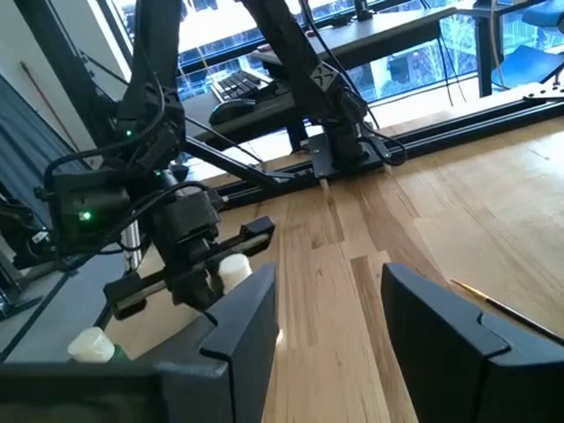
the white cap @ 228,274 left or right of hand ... Left.
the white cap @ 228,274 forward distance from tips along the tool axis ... 9.0 inches.
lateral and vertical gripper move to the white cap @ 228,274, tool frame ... 3.2 inches to the left / 5.2 inches down.
